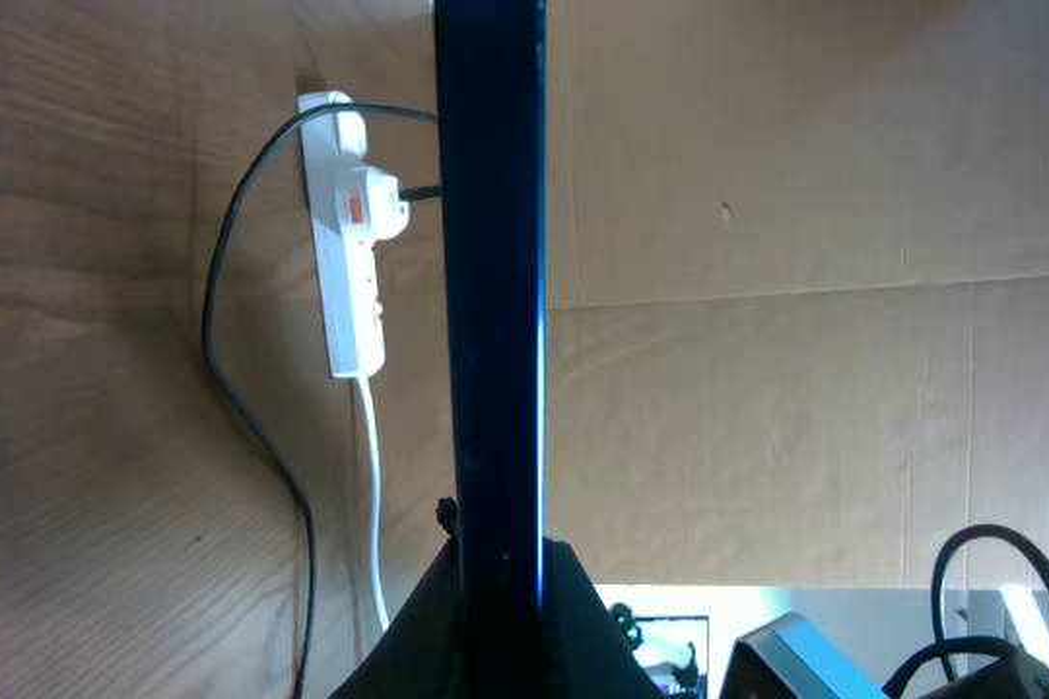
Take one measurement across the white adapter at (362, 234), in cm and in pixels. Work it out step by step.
Actual span ≈ 19.0 cm
Edges: (347, 113), (379, 368)
Span in the image = √((379 - 347)² + (368 - 113)²) = 257 px
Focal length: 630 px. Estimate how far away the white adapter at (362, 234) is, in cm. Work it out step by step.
Depth = focal length · actual span / span in the image = 630 · 19.0 / 257 = 46.6 cm
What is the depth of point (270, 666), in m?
0.372
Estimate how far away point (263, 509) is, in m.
0.374
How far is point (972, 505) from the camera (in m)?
0.833
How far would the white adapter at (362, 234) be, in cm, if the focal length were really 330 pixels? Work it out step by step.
Depth = focal length · actual span / span in the image = 330 · 19.0 / 257 = 24.4 cm
